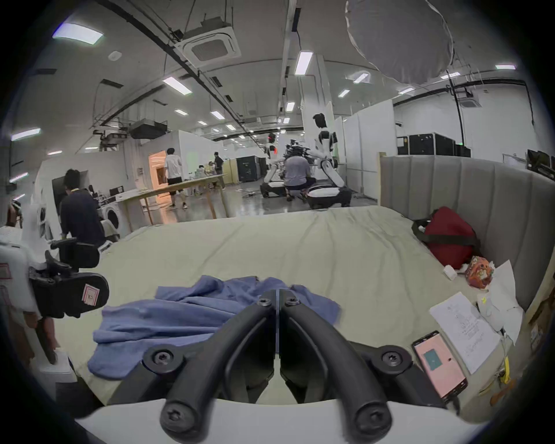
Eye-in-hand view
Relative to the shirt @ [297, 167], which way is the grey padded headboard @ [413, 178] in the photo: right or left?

right

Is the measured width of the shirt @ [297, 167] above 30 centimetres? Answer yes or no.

yes

